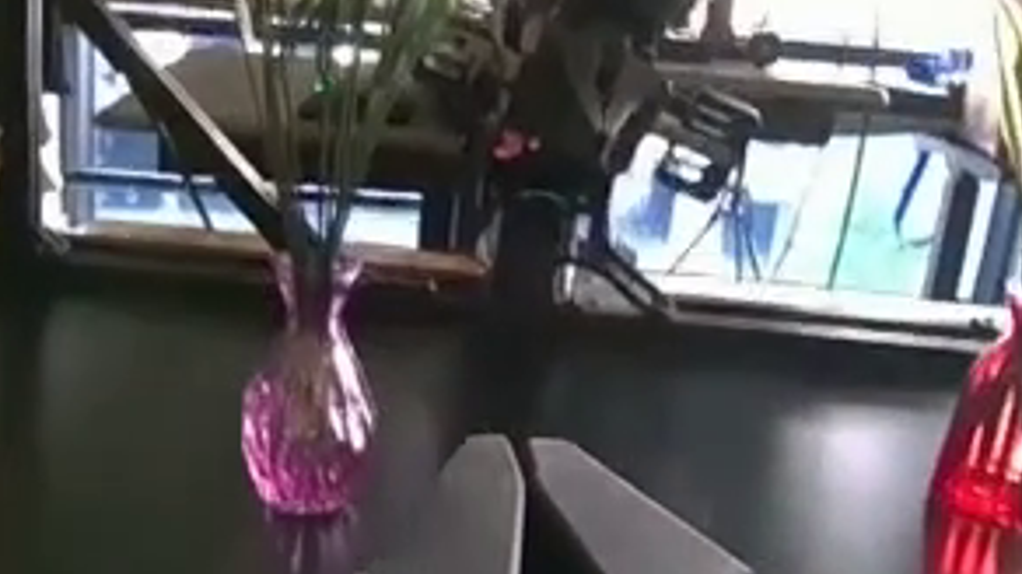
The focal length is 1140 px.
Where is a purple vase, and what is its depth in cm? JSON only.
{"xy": [306, 411], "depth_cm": 49.2}
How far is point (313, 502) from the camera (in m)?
0.505
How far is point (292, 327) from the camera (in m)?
0.491
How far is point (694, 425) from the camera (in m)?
0.643
